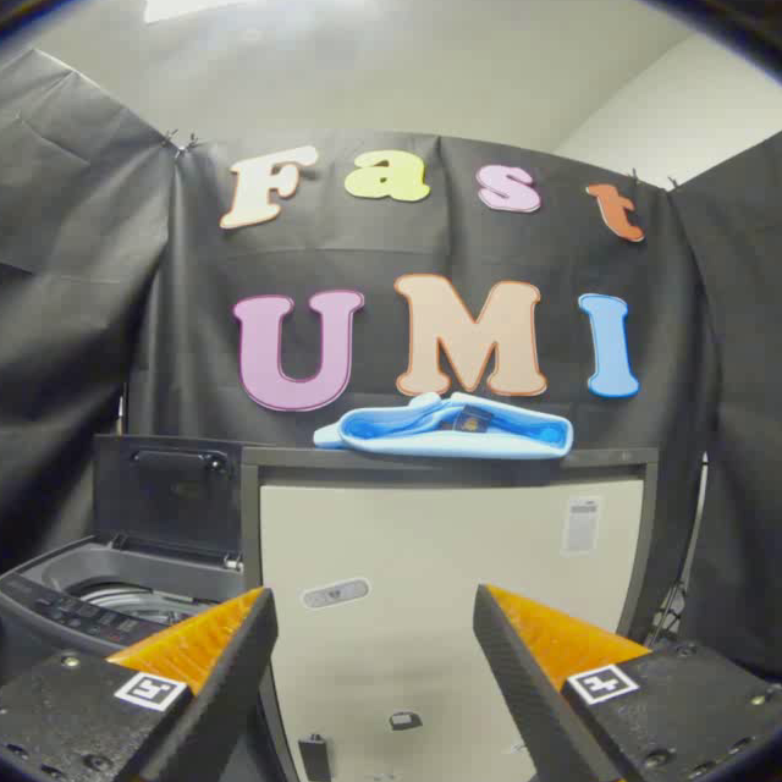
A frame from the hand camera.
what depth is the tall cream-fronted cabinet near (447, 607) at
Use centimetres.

32.0 cm.

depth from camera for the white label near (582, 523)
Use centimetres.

33.2 cm.

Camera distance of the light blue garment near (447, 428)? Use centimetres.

32.7 cm.

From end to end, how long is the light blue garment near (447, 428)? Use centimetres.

19.0 cm.

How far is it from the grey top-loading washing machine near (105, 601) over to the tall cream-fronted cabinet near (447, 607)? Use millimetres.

599 mm.

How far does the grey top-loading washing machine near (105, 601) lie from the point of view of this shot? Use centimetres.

50.9 cm.

